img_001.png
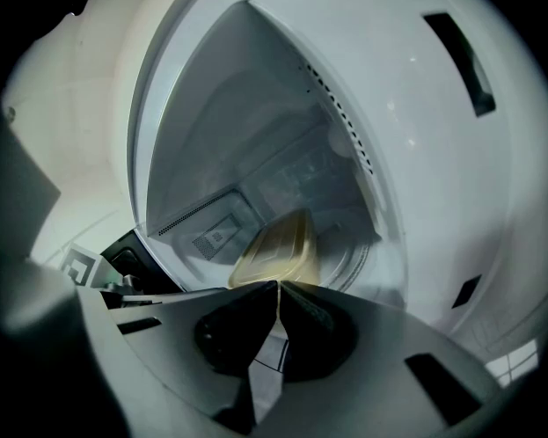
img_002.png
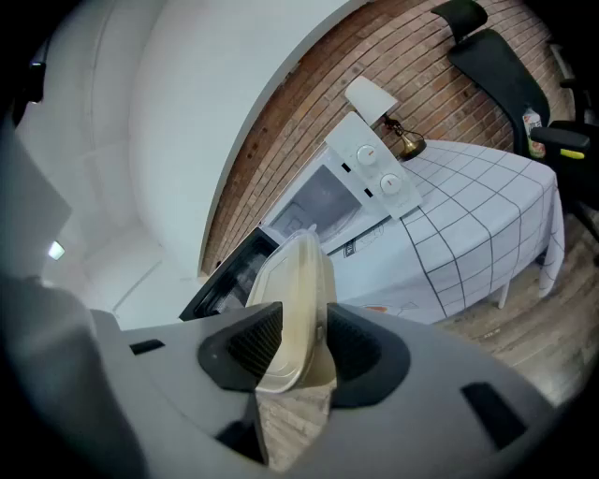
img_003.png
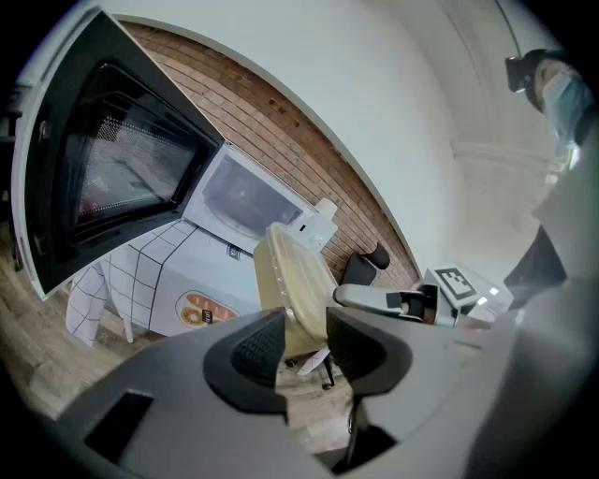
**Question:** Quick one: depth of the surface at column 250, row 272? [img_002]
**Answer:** The depth is 41.1 centimeters.

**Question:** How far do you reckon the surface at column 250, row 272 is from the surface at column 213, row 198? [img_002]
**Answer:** Roughly 83.7 centimeters.

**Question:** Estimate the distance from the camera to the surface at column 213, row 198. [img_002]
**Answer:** Close to 94.5 centimeters.

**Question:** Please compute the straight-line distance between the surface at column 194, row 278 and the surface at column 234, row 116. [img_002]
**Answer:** approx 278.2 centimeters

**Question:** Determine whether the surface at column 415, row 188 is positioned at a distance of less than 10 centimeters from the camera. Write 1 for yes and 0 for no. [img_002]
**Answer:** 0

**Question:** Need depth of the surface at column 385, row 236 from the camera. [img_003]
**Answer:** The surface at column 385, row 236 sits about 131.4 centimeters away.

